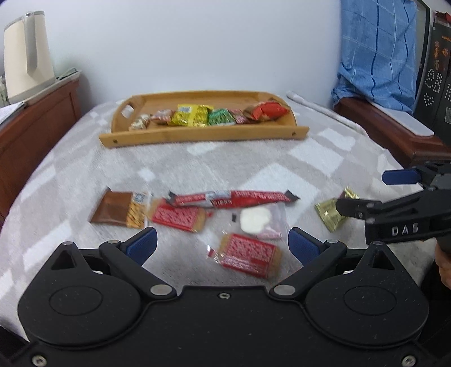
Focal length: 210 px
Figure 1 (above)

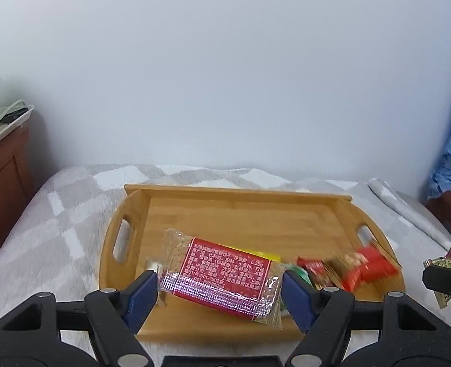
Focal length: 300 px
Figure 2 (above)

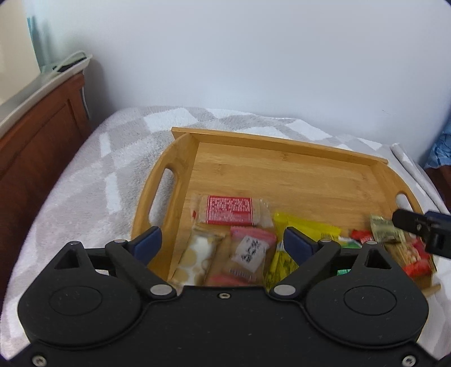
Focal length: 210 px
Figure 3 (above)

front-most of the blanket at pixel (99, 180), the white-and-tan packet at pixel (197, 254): white-and-tan packet
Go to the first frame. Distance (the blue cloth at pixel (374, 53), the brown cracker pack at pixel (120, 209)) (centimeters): 91.5
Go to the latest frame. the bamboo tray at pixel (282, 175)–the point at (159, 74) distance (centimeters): 33.2
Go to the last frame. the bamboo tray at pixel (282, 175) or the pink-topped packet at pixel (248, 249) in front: pink-topped packet
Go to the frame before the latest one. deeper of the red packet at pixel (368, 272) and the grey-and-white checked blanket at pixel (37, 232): grey-and-white checked blanket
